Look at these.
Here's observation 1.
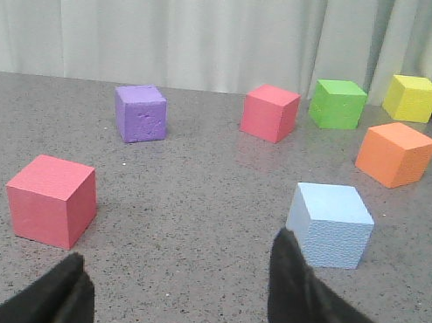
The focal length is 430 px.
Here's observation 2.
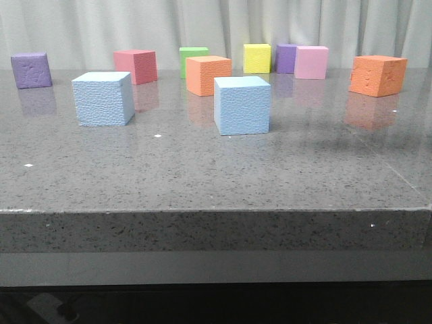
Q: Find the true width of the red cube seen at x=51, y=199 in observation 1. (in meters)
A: 0.094
